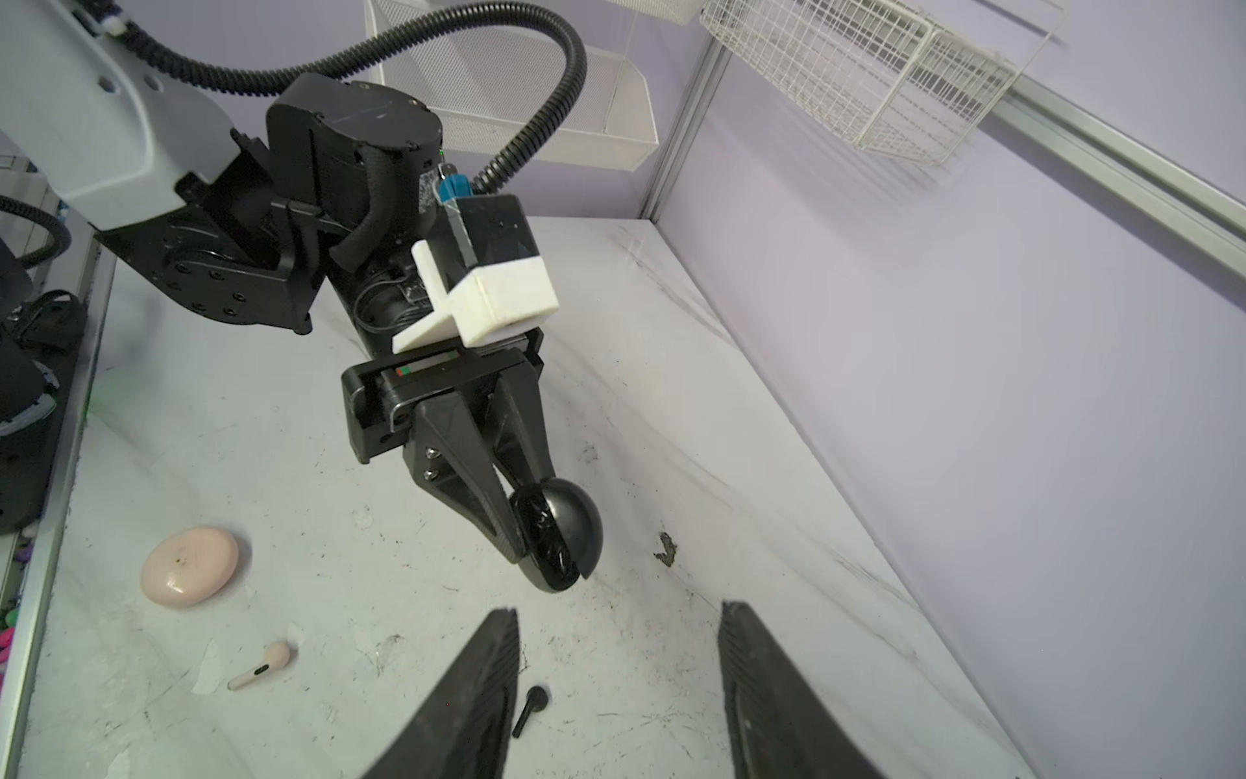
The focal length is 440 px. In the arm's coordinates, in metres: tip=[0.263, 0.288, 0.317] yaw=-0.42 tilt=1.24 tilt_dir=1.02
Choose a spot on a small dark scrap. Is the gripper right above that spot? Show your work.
Small dark scrap: at (664, 556)
Spot straight below the gripper: (466, 759)
Gap right in the picture ≈ 0.158 m
Gap up in the picture ≈ 0.153 m
Picture right, in the arm's axes = (cos(yaw), sin(yaw)) = (cos(-0.42), sin(-0.42)) = (0.913, -0.408)
Picture up, in the arm's axes = (-sin(yaw), cos(yaw)) = (0.408, 0.913)
Move = gap right × picture right + gap up × picture up = 0.158 × (0.913, -0.408) + 0.153 × (0.408, 0.913) = (0.207, 0.075) m
Goal = tip + move = (0.263, 0.288) + (0.207, 0.075) = (0.470, 0.363) m
Distance to move = √(0.207² + 0.075²) = 0.220 m
Lined up (within 0.02 m)? 0.220 ≥ 0.02, so no
